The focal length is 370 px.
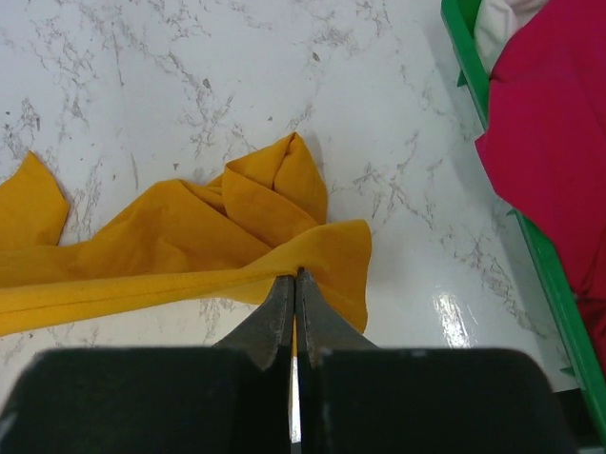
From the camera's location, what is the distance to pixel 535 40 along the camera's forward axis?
274 millimetres

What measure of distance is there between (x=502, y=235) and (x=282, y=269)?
0.23 meters

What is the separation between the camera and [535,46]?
10.76 inches

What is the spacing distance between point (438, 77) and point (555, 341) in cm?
24.8

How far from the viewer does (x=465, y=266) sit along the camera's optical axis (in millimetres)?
316

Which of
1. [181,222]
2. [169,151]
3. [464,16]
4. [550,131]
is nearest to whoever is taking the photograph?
[550,131]

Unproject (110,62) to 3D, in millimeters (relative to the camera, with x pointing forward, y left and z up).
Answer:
(470, 246, 210)

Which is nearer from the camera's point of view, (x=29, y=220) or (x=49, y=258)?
(x=49, y=258)

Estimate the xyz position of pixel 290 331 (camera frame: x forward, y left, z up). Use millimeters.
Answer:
(89, 3, -25)

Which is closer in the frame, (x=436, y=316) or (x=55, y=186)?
(x=436, y=316)

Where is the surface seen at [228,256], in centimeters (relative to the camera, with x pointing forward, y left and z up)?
(35.9, 7.2, -2.8)

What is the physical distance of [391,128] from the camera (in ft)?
1.16

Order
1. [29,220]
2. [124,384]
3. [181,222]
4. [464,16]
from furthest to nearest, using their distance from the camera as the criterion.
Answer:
[29,220] > [181,222] > [464,16] > [124,384]

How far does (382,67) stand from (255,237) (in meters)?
0.21

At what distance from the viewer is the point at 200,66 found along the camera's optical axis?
1.406 feet

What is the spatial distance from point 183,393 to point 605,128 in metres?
0.31

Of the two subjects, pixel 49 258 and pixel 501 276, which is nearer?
pixel 501 276

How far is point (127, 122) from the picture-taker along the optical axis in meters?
0.44

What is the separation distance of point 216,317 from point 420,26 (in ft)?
1.15

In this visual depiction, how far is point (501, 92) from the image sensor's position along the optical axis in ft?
0.83

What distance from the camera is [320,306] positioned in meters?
0.10

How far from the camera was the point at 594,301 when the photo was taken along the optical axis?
0.858 feet

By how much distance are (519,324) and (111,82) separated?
0.52m
